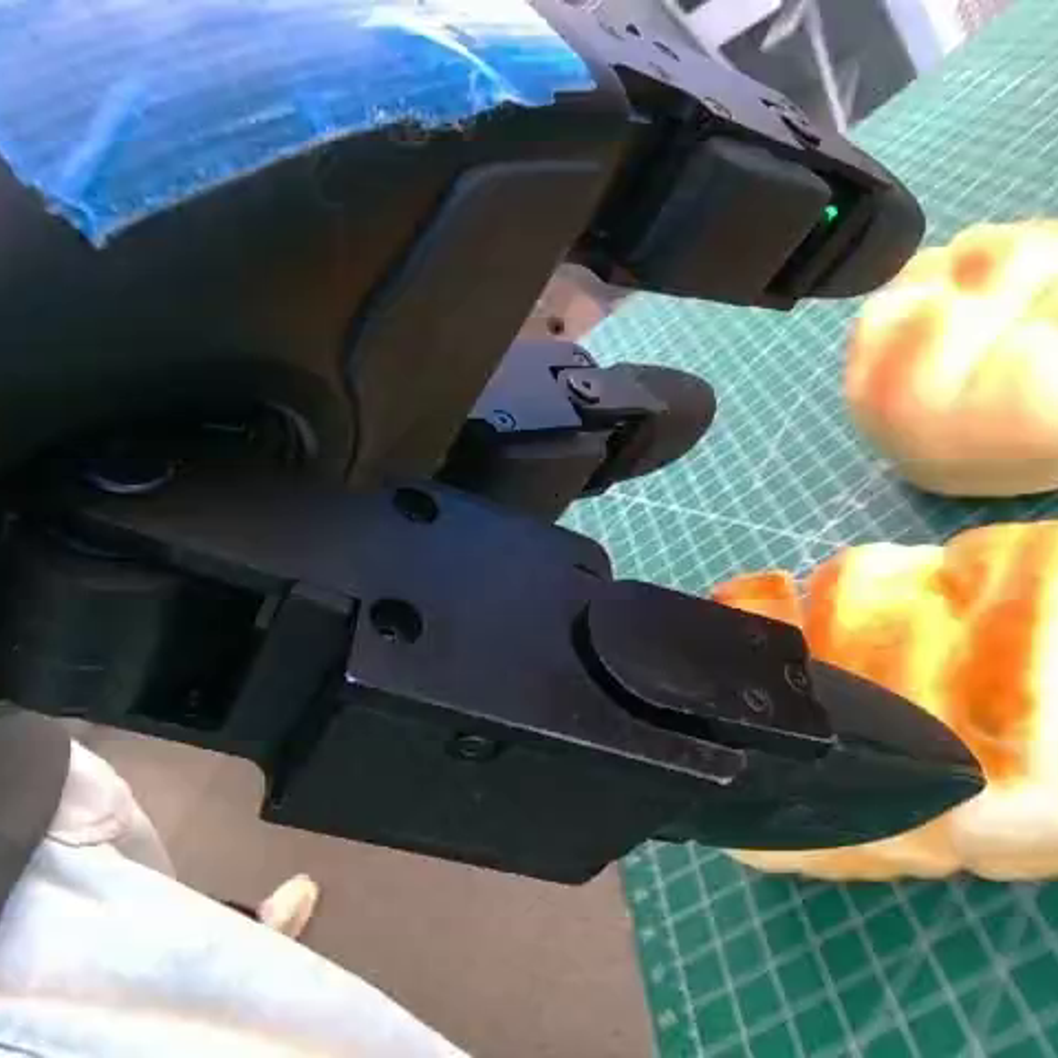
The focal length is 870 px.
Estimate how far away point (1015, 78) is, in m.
0.368
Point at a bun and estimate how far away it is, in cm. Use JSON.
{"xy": [1019, 353], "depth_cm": 19.4}
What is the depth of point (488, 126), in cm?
6.1
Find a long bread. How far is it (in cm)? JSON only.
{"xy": [1054, 662], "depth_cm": 13.4}
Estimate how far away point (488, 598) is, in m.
0.071
